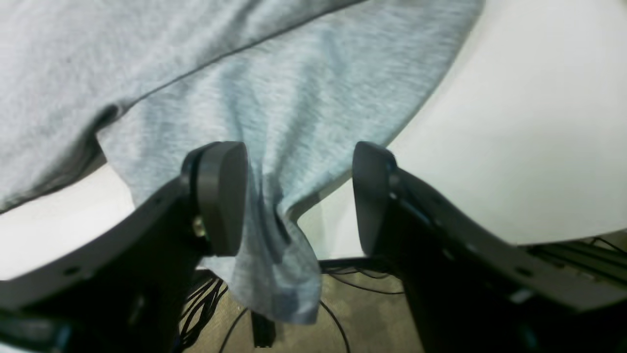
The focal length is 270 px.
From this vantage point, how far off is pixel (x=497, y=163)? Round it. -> Depth: 7 in.
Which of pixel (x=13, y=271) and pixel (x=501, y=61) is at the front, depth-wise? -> Should be pixel (x=501, y=61).
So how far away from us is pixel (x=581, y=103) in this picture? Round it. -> About 7 in.
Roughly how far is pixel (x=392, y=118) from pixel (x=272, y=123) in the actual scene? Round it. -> roughly 3 in
